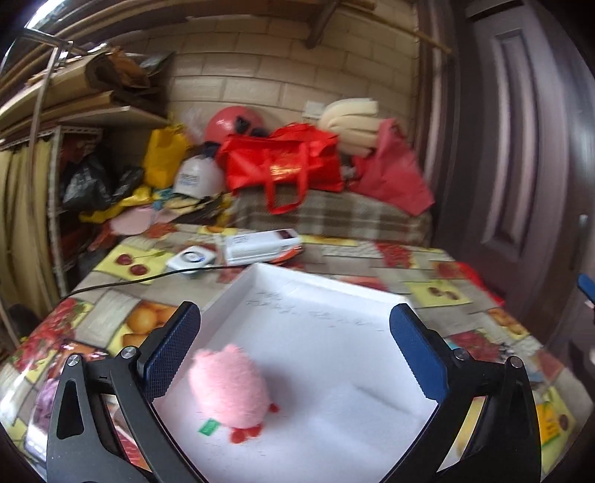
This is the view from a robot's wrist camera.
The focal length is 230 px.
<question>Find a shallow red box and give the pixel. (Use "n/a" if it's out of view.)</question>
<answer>n/a</answer>
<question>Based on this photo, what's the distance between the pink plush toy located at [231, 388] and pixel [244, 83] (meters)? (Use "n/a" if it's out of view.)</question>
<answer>1.139</answer>
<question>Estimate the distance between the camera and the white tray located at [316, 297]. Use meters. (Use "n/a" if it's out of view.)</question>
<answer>0.350</answer>
